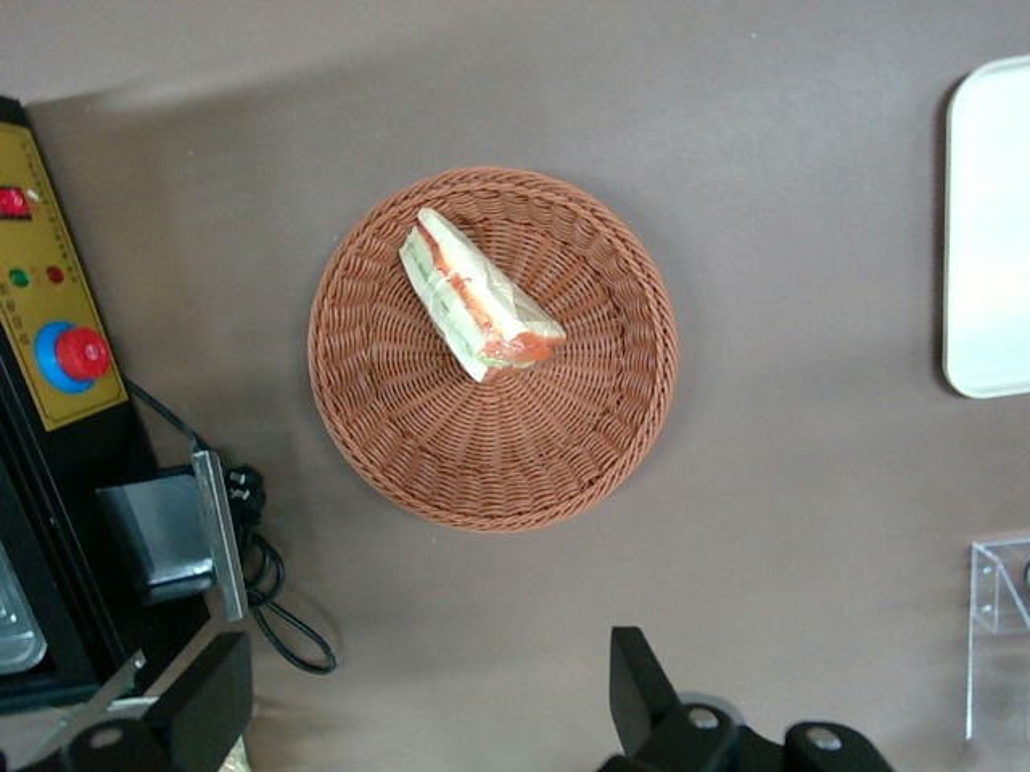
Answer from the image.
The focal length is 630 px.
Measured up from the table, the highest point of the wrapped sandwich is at 0.13 m.
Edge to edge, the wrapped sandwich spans 0.06 m.
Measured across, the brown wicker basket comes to 0.29 m.
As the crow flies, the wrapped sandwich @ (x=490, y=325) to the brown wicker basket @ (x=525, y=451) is 0.17 m.
